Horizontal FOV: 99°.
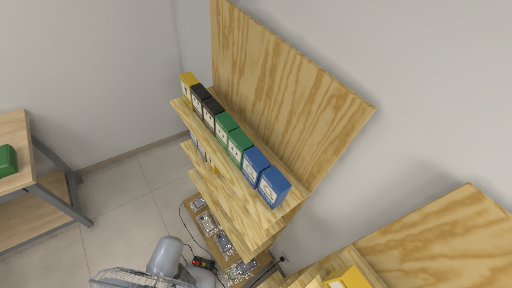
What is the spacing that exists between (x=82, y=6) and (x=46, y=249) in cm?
182.4

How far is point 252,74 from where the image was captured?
866 mm

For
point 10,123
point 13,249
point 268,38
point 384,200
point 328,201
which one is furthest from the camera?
point 13,249

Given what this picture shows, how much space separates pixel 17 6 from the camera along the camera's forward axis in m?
1.131

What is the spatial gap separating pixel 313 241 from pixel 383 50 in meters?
0.965

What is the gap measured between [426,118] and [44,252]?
2.557m

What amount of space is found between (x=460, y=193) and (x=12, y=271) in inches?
104.67

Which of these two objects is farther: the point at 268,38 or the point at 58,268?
the point at 58,268

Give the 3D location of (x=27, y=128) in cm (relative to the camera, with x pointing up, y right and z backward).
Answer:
(9.8, -144.5, -138.0)

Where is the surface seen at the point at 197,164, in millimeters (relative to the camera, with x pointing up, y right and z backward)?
(-124, -354, -1320)

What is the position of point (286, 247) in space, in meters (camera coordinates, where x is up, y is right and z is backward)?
(-0.711, 0.210, -1.499)

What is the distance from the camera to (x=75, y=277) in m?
1.650

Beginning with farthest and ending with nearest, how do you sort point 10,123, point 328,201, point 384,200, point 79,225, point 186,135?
1. point 186,135
2. point 79,225
3. point 10,123
4. point 328,201
5. point 384,200

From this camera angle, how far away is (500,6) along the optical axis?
338 mm

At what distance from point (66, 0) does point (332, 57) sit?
59.45 inches

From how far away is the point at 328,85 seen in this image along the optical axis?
59.8cm

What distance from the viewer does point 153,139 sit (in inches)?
91.95

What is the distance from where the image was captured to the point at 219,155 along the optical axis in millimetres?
951

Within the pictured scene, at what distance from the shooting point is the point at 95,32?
54.80 inches

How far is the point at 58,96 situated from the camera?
1534 millimetres

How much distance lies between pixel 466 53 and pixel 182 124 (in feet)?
7.721

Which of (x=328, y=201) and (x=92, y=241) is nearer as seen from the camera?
(x=328, y=201)
